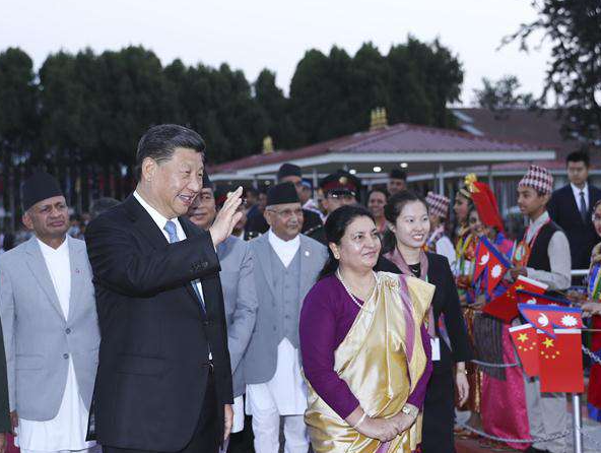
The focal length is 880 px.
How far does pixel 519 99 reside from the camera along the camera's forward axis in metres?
71.2

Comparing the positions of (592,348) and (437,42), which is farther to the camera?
(437,42)

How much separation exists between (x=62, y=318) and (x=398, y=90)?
41.3 metres

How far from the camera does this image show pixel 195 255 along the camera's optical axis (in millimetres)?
3182

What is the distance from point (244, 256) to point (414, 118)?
39.7 metres

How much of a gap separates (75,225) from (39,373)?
17.5 metres

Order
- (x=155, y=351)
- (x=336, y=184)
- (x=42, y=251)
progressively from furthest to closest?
1. (x=336, y=184)
2. (x=42, y=251)
3. (x=155, y=351)

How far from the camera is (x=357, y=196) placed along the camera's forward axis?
29.9 ft

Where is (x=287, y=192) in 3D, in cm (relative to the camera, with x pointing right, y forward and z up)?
(-9, 598, 23)

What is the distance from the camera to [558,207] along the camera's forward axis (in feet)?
27.1

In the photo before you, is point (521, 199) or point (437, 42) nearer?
point (521, 199)

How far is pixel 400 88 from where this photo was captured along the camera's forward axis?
44931 millimetres

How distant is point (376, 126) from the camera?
78.3 ft

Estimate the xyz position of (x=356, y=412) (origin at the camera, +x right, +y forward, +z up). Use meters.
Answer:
(0.25, 3.88, -0.82)

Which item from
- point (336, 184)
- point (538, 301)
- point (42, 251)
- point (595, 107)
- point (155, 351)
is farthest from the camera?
point (595, 107)

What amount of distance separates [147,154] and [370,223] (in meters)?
1.19

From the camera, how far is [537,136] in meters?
47.4

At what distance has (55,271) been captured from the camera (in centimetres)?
497

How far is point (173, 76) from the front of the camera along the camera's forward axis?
43.9 metres

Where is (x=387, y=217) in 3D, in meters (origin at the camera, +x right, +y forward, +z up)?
(0.49, 5.01, 0.05)

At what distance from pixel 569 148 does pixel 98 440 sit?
135ft

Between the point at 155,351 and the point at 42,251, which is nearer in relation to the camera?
the point at 155,351

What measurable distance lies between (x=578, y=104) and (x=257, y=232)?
19.0 metres
